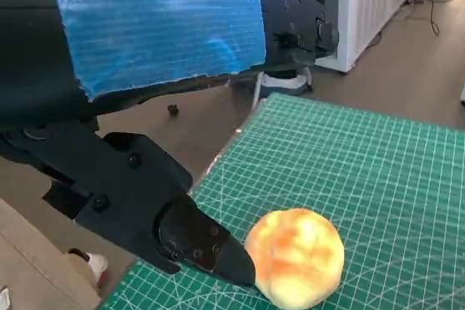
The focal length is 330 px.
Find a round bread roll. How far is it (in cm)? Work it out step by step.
Pixel: (295, 256)
Endpoints: (283, 209), (312, 306)
Span in pixels = sqrt((312 - 283)^2 + (306 - 209)^2) = 101 px
Real span ≈ 7.4 cm
Depth = focal length * real span / span in pixels = 330 * 7.4 / 101 = 24.2 cm
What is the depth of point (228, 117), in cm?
158.5
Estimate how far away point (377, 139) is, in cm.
38.5
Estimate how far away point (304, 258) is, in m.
0.238
